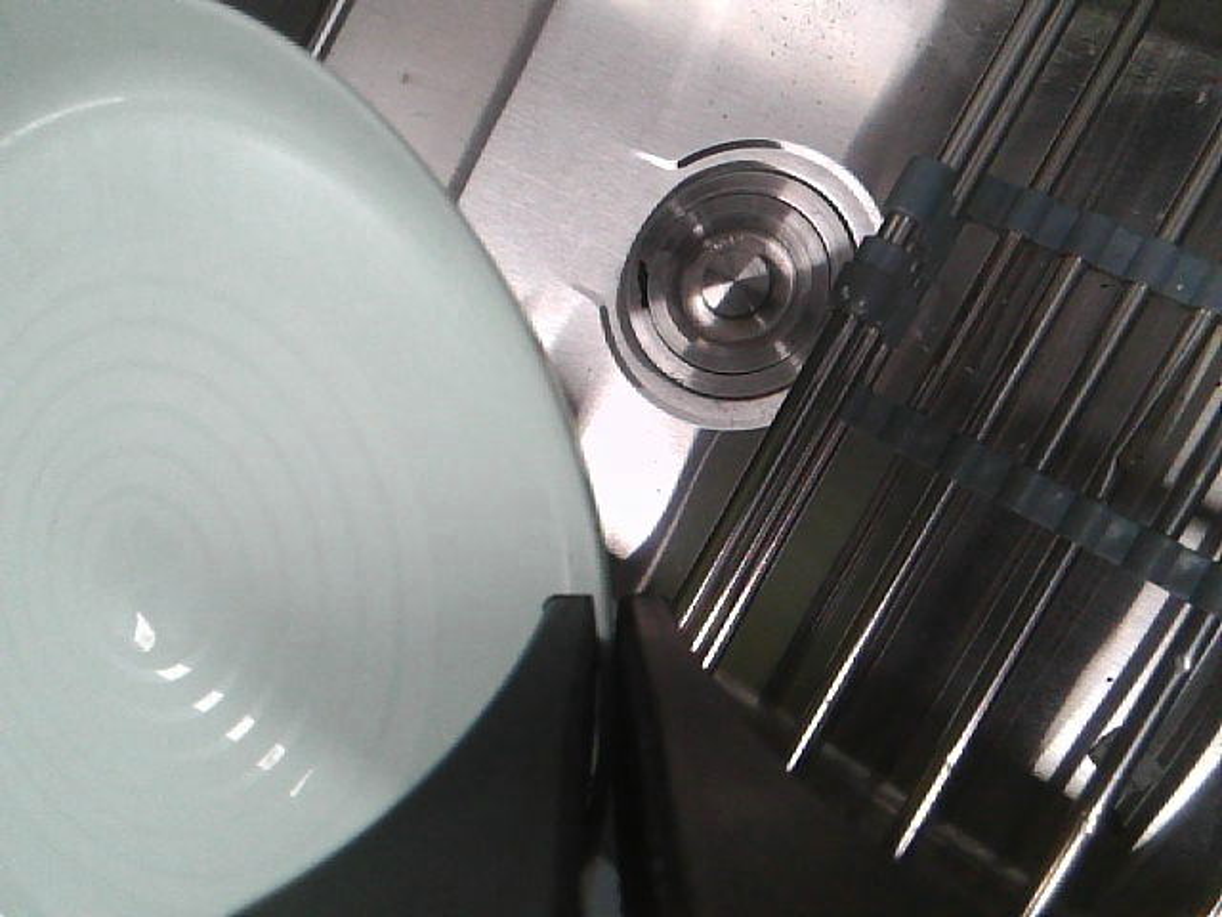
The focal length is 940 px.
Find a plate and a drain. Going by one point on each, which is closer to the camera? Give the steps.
Plate: pixel (294, 501), depth ≈ 13.9 cm
Drain: pixel (732, 266), depth ≈ 43.5 cm
Depths: 13.9 < 43.5
Closer to the camera: plate
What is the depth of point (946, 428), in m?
0.35
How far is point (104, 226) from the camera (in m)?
0.15
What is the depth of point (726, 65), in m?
0.45
